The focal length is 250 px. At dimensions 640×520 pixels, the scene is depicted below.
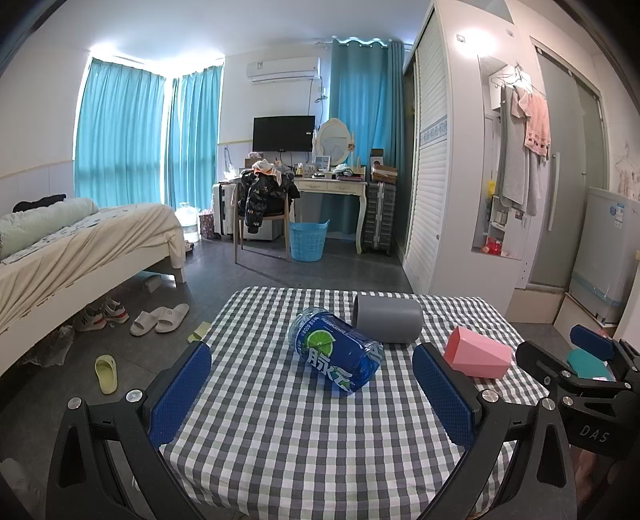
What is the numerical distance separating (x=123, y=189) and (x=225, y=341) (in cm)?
324.2

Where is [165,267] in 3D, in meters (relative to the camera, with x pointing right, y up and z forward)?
(-1.034, 0.043, 1.532)

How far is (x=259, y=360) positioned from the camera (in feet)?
1.04

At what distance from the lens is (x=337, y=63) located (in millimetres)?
2054

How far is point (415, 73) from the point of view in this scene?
1.54 meters

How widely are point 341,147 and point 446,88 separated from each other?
1.61m

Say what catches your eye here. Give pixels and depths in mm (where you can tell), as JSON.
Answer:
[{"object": "checked tablecloth", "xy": [280, 432], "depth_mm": 216}, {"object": "lime label", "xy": [336, 352], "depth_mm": 263}, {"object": "pink faceted cup", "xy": [478, 357], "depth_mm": 258}, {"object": "bed", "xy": [80, 248]}, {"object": "wardrobe", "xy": [440, 180], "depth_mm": 1175}, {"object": "grey cup", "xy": [388, 319], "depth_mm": 332}]

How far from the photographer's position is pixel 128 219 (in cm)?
109.7

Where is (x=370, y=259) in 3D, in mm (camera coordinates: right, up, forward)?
(555, 133, 2270)

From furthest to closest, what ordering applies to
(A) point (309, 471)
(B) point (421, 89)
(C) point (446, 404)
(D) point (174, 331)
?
(B) point (421, 89) → (D) point (174, 331) → (A) point (309, 471) → (C) point (446, 404)

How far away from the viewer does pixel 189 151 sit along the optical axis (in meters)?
2.90

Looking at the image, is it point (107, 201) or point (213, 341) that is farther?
point (107, 201)

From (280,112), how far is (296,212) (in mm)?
1247

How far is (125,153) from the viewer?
218.4 cm

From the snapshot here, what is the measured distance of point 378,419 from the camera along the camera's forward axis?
23.3 cm

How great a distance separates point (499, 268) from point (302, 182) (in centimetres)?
186.0

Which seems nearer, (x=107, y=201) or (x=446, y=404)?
(x=446, y=404)

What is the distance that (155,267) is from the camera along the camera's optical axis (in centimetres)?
151.0
